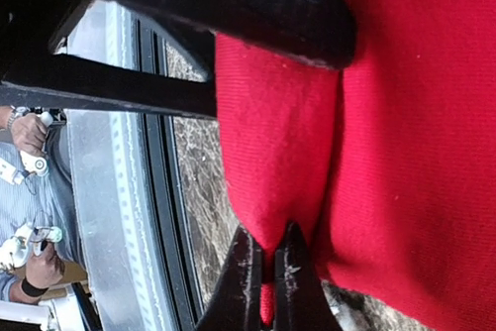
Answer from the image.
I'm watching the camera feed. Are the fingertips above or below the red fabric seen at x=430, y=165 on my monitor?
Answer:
below
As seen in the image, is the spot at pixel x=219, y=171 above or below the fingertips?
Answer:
above
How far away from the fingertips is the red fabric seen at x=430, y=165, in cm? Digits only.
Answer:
4.3
